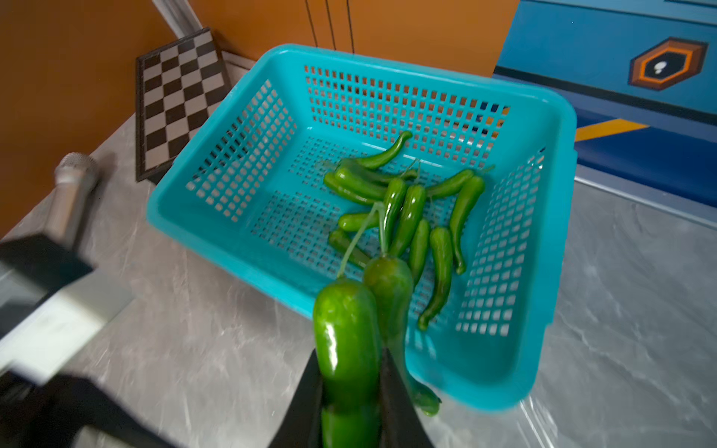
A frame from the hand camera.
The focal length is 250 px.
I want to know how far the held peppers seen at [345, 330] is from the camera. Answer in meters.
~0.076m.

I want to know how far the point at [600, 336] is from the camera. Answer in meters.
~0.241m.

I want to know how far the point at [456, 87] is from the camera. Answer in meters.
~0.264m.

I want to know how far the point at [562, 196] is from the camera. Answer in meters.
~0.194m.

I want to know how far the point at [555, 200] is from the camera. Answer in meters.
~0.193m.

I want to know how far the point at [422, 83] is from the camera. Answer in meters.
~0.277m.

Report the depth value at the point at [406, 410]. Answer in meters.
~0.065m.

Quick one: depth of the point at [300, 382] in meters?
~0.076m.

